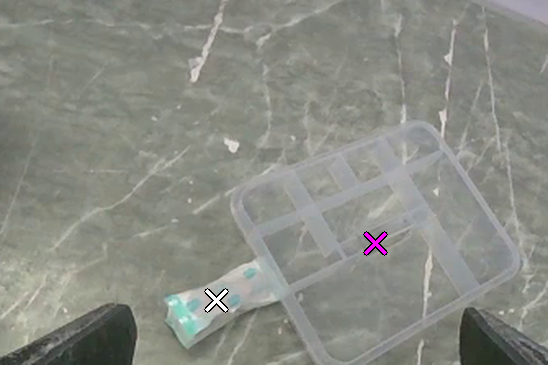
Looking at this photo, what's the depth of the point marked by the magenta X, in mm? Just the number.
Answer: 517
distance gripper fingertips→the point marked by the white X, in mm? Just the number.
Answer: 294
